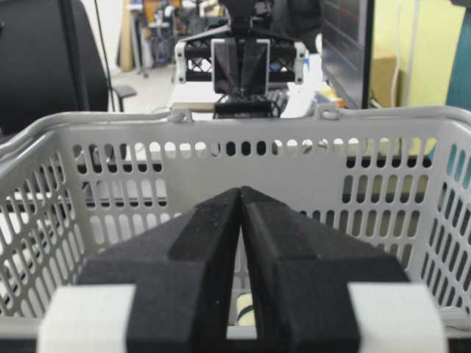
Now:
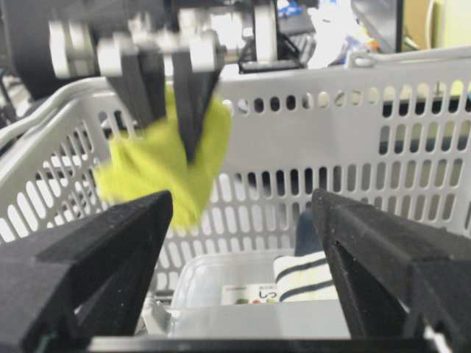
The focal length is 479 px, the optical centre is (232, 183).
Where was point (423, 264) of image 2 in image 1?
on the gripper
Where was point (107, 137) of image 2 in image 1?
[79, 171]
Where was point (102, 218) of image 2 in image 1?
on the gripper
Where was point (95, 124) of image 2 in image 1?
[69, 157]
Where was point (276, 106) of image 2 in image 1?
[247, 150]
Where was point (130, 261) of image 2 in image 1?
on the gripper
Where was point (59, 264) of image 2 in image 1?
on the gripper
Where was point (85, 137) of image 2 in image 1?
[58, 169]
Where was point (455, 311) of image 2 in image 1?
on the gripper
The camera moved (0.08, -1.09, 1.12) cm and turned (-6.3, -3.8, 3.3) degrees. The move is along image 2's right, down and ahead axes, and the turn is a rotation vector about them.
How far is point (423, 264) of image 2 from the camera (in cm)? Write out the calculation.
Match in image 1: it moves with the camera, so can't triangulate
Depth ≈ 8.4 cm
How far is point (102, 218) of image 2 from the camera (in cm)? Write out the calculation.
Match in image 1: it moves with the camera, so can't triangulate
Depth ≈ 11.4 cm
